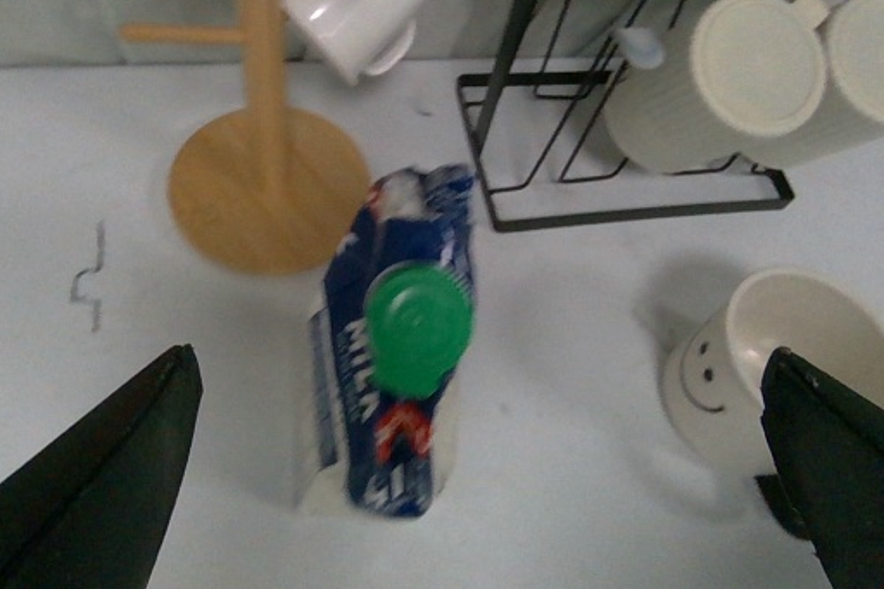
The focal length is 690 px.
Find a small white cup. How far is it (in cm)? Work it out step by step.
Pixel: (738, 80)
Endpoints: (699, 19), (744, 142)
Apparent size = sqrt((744 - 699)**2 + (142 - 19)**2) = 131 px
True size ~ 6.3 cm
Distance = focal length * true size / apparent size = 690 * 6.3 / 131 = 33.2 cm
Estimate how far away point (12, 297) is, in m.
0.383
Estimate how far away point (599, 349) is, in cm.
40.9
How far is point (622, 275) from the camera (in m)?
0.440
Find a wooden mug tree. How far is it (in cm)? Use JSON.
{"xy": [270, 180], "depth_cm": 41.0}
